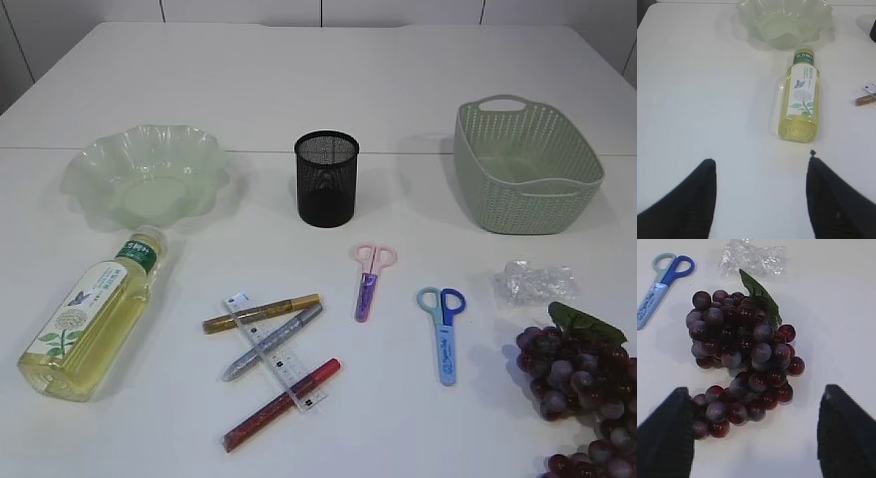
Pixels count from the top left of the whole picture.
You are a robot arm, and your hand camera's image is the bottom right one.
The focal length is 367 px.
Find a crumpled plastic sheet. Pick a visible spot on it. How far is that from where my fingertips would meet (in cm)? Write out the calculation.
Where the fingertips would meet: pixel (753, 396), depth ≈ 12.1 cm
Crumpled plastic sheet: pixel (754, 256), depth ≈ 48.9 cm
Forward = object depth - fingertip depth = 48.9 - 12.1 = 36.8 cm
Right of the fingertips ≈ -0.3 cm
Down from the fingertips ≈ -10.8 cm
Distance = √(forward² + right² + down²) = √(36.8² + (-0.3)² + (-10.8)²) = 38.4 cm
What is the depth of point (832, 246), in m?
0.50
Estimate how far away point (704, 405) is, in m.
0.34
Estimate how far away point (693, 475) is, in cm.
32.1
